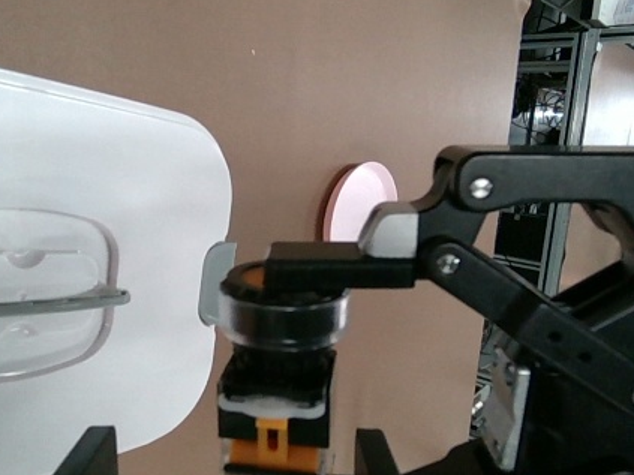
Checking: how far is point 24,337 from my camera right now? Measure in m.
0.314 m
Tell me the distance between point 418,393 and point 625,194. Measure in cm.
109.6 cm
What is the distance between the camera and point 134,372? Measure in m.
0.382 m
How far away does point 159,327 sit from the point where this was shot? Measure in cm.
39.2 cm
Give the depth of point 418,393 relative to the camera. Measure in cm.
116.5 cm
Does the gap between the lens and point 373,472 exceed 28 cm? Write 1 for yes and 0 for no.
0
